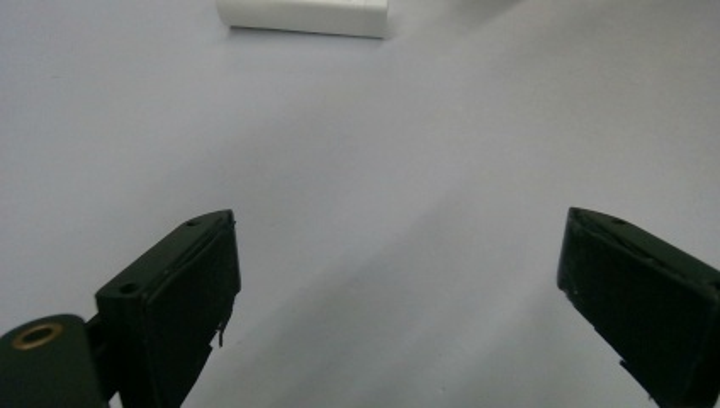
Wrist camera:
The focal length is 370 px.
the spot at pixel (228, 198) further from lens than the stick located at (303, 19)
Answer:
no
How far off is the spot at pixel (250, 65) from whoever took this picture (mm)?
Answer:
193 mm
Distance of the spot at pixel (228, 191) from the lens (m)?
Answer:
0.16 m
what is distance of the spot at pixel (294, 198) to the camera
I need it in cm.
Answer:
16 cm
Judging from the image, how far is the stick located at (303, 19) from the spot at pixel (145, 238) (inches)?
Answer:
5 in
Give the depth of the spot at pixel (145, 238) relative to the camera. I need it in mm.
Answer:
149 mm
